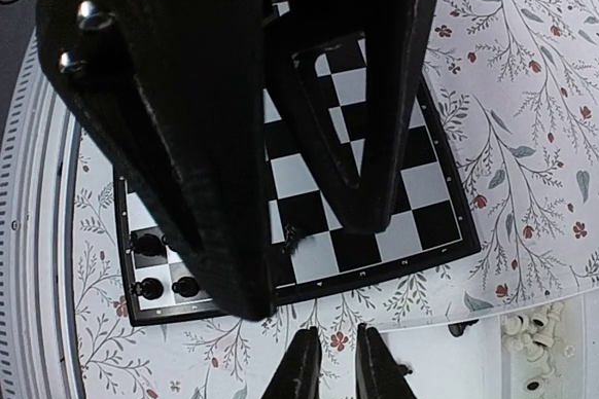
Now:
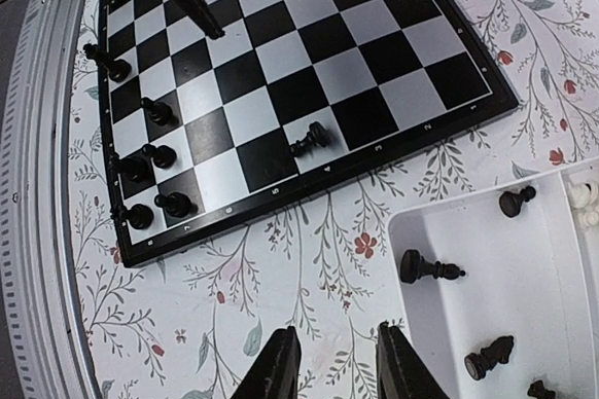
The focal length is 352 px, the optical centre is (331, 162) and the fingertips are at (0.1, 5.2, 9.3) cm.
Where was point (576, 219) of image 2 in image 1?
[506, 343]
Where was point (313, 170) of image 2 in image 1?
[308, 283]
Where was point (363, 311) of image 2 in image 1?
[330, 388]
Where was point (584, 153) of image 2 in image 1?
[525, 289]
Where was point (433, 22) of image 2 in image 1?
[428, 167]
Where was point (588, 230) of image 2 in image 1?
[513, 354]
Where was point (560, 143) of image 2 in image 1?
[507, 279]
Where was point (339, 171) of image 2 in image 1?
[328, 285]
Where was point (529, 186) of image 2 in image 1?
[474, 320]
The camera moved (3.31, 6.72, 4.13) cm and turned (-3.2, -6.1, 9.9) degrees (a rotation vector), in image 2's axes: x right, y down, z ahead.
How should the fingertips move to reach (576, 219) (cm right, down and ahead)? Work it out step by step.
Match in image 1: (506, 343)
Lens distortion: too large to triangulate
Depth by eye ≈ 17.8 cm
Right of the camera ≈ 15.1 cm
Down from the camera ≈ 3.5 cm
Offset = (right, down, depth) - fingertips = (15.1, 3.5, 17.8) - (0.1, 5.2, 9.3) = (15.0, -1.7, 8.5) cm
Between the fingers? no
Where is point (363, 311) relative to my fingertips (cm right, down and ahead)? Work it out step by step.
Match in image 1: (330, 388)
Lens distortion: too large to triangulate
Depth by eye ≈ 19.5 cm
Right of the camera ≈ 1.9 cm
Down from the camera ≈ 8.8 cm
Offset = (right, down, depth) - fingertips = (1.9, 8.8, 19.5) - (0.1, 5.2, 9.3) = (1.8, 3.6, 10.2) cm
Between the fingers? no
